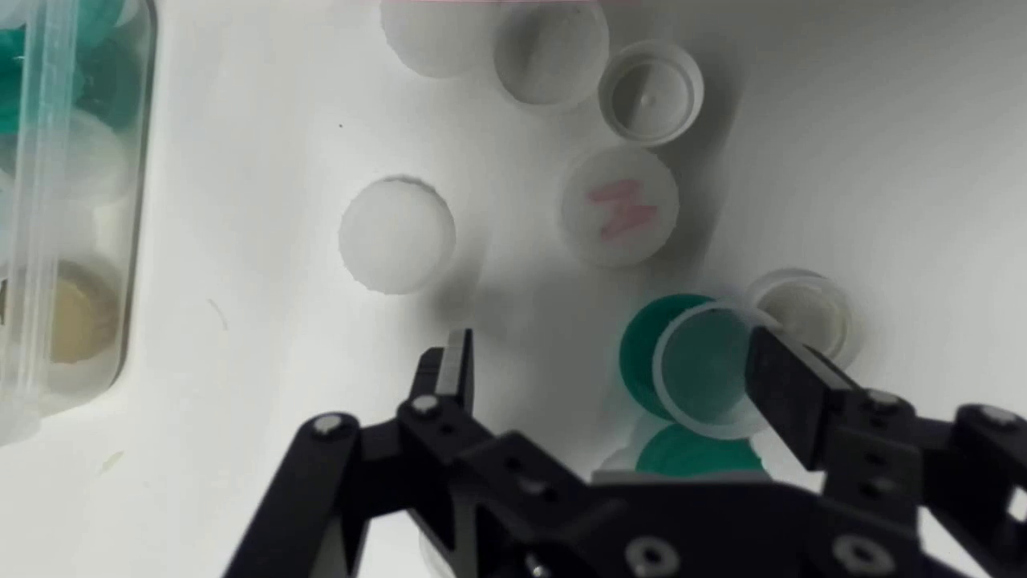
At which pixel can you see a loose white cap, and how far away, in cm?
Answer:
(x=397, y=235), 18.8cm
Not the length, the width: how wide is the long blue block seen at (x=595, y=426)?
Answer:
I'd need a view that shows the long blue block, and this one doesn't.
